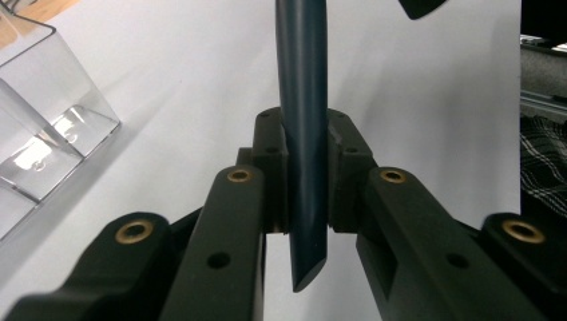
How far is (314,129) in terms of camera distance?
0.092 m

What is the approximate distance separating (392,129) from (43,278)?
0.264 meters

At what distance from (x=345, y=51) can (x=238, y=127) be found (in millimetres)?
141

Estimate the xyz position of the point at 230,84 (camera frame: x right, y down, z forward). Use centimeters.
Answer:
(-5.0, -7.1, 27.2)

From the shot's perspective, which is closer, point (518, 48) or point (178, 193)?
point (178, 193)

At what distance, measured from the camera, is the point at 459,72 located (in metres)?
0.274

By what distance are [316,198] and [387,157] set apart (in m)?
0.144

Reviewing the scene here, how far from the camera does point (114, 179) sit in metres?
0.217

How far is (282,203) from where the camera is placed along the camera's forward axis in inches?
3.56

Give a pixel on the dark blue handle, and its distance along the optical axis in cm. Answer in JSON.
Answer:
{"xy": [304, 134], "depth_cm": 9.2}

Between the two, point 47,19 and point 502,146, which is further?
point 47,19

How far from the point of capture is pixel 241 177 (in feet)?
0.273

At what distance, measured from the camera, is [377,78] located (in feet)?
0.893

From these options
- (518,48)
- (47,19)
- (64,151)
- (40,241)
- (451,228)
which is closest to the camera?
(451,228)

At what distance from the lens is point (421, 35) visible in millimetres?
309

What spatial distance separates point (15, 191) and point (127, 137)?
0.083 metres

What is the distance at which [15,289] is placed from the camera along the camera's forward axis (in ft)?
0.572

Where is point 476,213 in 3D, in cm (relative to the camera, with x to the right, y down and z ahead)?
(13.1, 3.6, 19.5)
